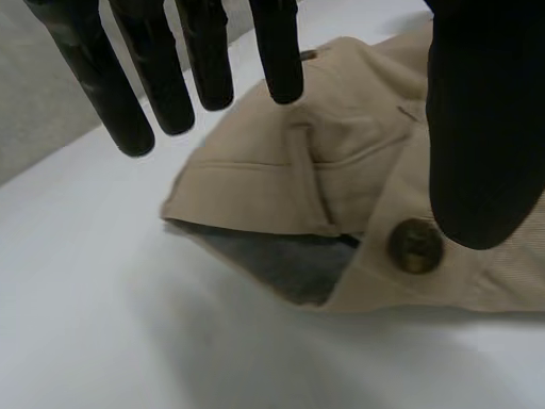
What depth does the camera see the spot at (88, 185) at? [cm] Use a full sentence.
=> From the viewpoint of this photo, the spot at (88, 185) is 49.9 centimeters away.
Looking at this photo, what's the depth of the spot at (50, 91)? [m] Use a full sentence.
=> The spot at (50, 91) has a depth from the camera of 0.587 meters.
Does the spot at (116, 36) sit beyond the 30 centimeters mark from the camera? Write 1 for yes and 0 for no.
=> 1
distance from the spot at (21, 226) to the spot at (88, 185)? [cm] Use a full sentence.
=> As the crow flies, the spot at (21, 226) to the spot at (88, 185) is 8.6 centimeters.
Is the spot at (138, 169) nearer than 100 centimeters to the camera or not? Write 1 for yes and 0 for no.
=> 1
